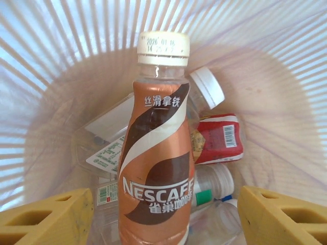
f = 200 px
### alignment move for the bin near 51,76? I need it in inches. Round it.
Adjust 3 inches left and 2 inches up.

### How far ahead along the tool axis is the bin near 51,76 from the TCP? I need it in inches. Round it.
The bin near 51,76 is 2 inches ahead.

